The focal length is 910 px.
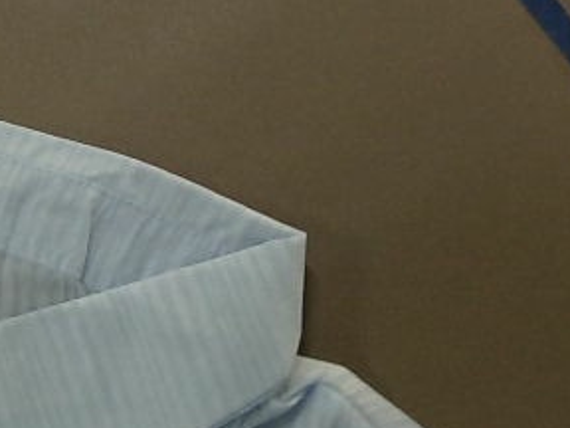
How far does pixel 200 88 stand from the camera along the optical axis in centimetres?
29.9

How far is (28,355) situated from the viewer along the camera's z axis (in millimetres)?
257

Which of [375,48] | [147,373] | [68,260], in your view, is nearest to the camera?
[147,373]

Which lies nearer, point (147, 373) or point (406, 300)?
point (147, 373)

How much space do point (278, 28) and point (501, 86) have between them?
0.241 feet

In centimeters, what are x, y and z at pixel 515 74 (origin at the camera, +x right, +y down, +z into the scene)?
(7.3, -4.5, 30.5)

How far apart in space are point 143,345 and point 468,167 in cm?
11.7

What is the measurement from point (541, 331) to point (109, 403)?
0.430ft

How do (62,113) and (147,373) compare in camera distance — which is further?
(62,113)

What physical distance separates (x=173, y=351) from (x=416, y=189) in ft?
0.31

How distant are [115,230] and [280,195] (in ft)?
0.17

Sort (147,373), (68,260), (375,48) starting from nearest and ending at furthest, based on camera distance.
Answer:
(147,373) → (68,260) → (375,48)

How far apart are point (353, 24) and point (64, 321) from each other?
0.14 m

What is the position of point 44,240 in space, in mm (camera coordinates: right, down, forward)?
(-76, 9, 283)

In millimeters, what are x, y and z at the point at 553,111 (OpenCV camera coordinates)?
(83, -32, 303)

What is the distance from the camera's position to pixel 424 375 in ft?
0.94

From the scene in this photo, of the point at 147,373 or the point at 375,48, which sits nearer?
the point at 147,373

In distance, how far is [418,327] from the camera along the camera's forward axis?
0.947 ft

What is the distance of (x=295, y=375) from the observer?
0.888 ft

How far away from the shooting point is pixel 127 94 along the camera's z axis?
0.977ft

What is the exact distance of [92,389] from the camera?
256 millimetres

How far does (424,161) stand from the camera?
0.978 feet

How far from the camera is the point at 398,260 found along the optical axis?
0.29 m
